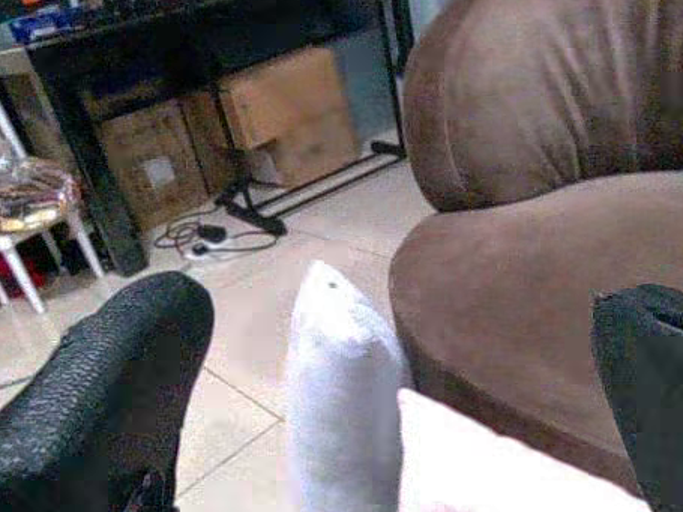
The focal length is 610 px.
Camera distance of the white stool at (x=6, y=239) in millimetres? 1652
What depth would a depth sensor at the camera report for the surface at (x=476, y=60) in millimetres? 797
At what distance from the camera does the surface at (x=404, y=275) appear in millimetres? 743
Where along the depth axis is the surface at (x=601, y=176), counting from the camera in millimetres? 869
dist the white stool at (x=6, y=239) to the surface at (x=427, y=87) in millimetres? 1331
